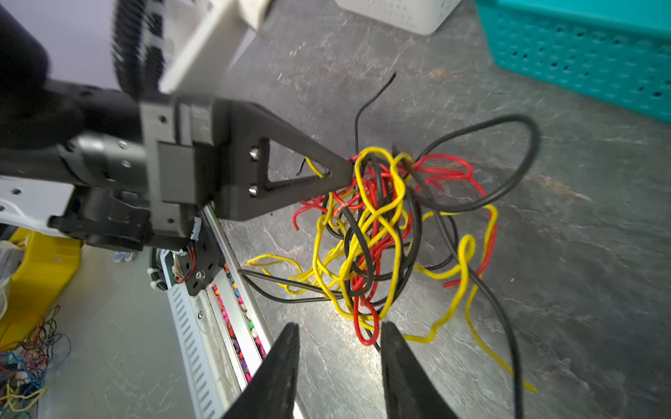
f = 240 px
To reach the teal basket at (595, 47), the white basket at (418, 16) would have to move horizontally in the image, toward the right.
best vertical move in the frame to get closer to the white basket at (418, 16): up
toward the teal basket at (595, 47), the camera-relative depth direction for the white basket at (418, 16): closer
